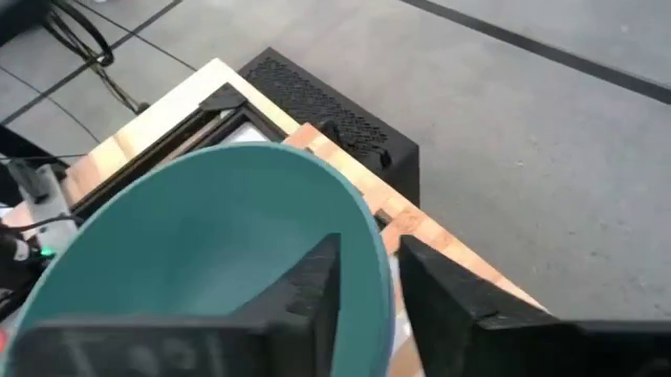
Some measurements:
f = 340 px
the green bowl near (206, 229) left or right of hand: Left.
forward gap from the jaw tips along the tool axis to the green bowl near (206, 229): 5.7cm.
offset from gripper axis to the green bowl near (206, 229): Left by 7.7cm, down by 2.3cm.
